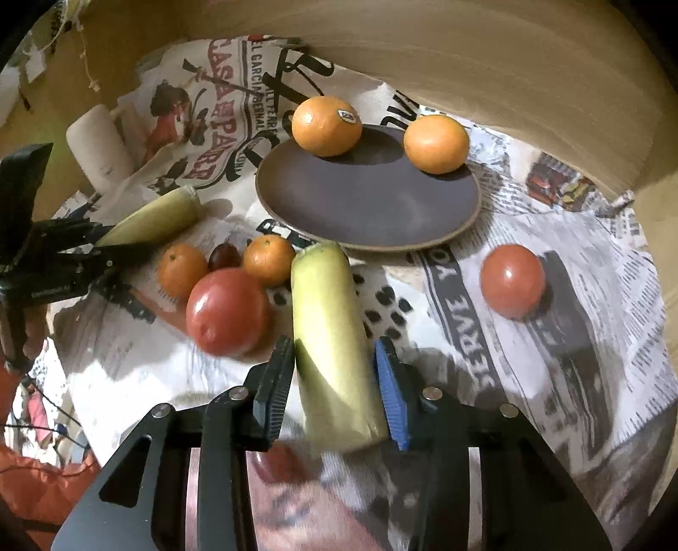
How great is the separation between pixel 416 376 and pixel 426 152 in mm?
187

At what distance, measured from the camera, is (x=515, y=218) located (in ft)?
0.658

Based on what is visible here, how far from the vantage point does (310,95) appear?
0.259m

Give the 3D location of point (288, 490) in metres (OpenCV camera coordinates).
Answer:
(-0.021, 0.100, 0.094)

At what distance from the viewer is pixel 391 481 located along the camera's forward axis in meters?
0.093

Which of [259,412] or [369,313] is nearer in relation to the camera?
[259,412]

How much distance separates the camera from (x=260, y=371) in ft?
0.305

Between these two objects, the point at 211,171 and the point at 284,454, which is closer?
the point at 284,454

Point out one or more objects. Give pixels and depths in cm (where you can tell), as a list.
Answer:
- white roll (100, 148)
- grape (223, 255): 16.9 cm
- large tomato (227, 312): 11.8 cm
- dark plate (369, 199): 20.4 cm
- wooden wall (487, 64)

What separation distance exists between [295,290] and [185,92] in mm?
356

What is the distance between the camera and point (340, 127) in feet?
0.660

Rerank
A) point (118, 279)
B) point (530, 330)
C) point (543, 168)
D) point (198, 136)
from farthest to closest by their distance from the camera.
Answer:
1. point (198, 136)
2. point (543, 168)
3. point (118, 279)
4. point (530, 330)

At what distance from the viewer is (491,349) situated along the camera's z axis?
0.441 feet

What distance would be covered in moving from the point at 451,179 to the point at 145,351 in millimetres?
282

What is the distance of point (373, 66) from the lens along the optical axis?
259 mm

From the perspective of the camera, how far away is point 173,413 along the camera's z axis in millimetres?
66

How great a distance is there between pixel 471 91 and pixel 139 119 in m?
0.488

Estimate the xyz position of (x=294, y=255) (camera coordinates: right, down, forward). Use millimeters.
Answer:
(-24, -16, 161)
